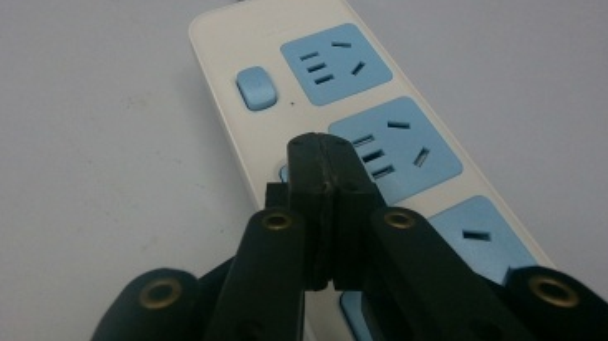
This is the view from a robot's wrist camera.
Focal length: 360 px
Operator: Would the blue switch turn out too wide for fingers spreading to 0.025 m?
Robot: No
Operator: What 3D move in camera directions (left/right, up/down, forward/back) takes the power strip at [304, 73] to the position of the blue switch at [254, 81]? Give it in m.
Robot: Left 0.018 m, down 0.004 m, back 0.004 m
